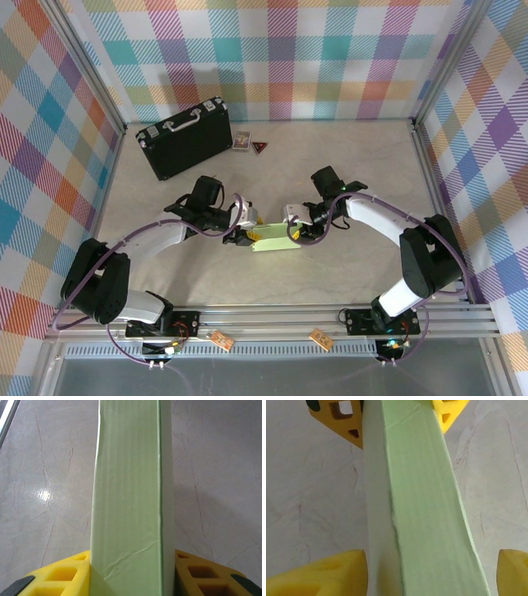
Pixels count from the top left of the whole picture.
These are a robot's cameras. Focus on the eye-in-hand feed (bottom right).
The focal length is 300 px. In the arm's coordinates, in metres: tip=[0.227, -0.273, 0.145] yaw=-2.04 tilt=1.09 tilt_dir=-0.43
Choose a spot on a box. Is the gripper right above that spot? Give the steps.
Box: at (411, 499)
Going straight down, the gripper lands at: (434, 580)
Error right in the picture ≈ -0.010 m
Error up in the picture ≈ 0.032 m
Picture right, in the arm's axes = (cos(yaw), sin(yaw)) = (cos(-2.04), sin(-2.04)) = (-0.452, -0.892)
Picture up, in the arm's axes = (-sin(yaw), cos(yaw)) = (0.892, -0.452)
Move = error right × picture right + error up × picture up = -0.010 × (-0.452, -0.892) + 0.032 × (0.892, -0.452) = (0.033, -0.006) m
New position = tip + move = (0.227, -0.273) + (0.033, -0.006) = (0.260, -0.279) m
Length of the move = √(0.033² + (-0.006)²) = 0.034 m
Lined up (within 0.02 m)? 0.034 ≥ 0.02, so no
